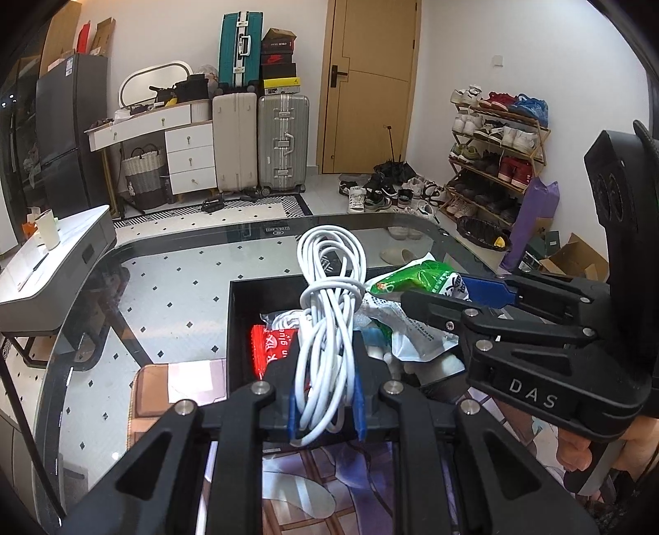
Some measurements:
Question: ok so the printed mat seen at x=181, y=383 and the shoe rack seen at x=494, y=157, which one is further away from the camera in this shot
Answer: the shoe rack

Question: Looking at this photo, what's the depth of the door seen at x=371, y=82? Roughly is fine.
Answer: about 177 centimetres

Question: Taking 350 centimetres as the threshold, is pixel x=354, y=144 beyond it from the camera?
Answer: no

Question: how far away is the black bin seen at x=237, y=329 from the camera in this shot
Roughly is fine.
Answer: about 17 centimetres

